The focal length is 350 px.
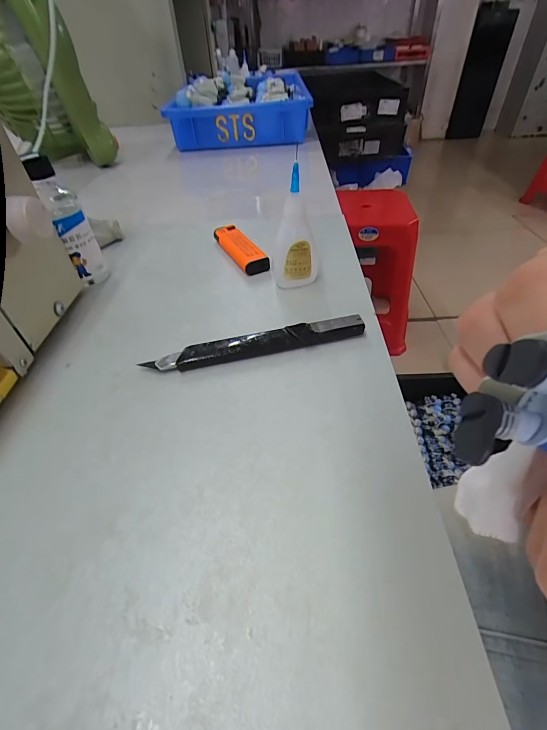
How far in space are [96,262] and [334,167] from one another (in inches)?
52.32

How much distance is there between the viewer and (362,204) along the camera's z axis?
1.111 metres

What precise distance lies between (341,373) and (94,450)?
0.144 m

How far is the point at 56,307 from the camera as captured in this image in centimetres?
25.5

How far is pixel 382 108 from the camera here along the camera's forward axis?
1.278 m

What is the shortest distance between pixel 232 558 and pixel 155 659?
40 mm

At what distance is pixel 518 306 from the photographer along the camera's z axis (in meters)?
0.102

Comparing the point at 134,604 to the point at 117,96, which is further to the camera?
the point at 117,96

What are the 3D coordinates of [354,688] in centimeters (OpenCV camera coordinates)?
(2.6, 10.5, 11.1)

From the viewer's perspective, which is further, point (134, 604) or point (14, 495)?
point (14, 495)

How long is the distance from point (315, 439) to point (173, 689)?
110 mm

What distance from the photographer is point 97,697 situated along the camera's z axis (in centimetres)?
11.3

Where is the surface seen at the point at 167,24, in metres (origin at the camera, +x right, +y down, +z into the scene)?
(-0.192, -0.612, 0.635)

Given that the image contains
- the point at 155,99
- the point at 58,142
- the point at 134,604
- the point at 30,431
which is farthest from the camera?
the point at 155,99

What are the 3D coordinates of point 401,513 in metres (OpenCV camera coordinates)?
(0.055, 0.064, 0.149)

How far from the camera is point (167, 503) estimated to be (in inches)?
6.26

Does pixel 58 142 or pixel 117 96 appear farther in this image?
pixel 117 96

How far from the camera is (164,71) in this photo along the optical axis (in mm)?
699

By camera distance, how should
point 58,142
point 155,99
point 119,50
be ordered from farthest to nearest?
point 155,99 → point 119,50 → point 58,142

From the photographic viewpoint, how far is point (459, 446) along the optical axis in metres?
0.940

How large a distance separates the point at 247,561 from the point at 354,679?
0.052 metres

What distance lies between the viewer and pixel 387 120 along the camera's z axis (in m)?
1.305

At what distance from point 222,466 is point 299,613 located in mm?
70
